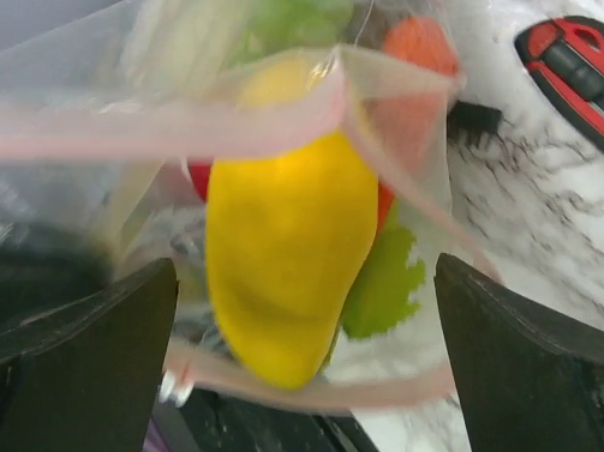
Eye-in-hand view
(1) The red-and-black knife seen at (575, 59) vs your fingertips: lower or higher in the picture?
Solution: Higher.
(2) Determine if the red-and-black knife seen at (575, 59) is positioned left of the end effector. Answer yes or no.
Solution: No.
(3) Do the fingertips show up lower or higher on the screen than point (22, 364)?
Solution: Higher.
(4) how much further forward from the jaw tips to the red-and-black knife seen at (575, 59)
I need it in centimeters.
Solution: 12.1
